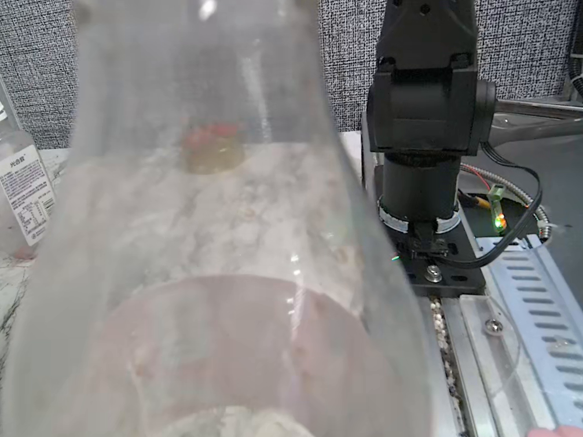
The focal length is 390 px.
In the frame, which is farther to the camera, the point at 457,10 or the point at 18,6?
the point at 18,6

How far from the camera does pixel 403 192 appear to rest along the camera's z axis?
0.358m

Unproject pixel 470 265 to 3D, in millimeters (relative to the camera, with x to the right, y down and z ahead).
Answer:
(118, 28, 290)

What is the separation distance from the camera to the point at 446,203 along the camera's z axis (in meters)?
0.363

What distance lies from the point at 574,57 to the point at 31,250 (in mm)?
724

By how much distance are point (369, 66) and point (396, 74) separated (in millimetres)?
339

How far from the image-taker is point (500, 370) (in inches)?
10.29

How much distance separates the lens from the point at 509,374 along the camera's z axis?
10.22 inches

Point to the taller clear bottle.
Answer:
(215, 260)

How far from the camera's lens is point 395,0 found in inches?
10.92

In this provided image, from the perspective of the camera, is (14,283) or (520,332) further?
(14,283)

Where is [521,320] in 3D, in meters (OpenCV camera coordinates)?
(0.149, 0.062, 0.292)

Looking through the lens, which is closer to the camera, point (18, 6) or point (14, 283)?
point (14, 283)

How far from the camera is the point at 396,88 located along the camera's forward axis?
11.91 inches

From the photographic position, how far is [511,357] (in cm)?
26.9

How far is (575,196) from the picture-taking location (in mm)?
407

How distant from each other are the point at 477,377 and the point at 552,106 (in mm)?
409

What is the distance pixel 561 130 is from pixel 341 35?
0.987 feet
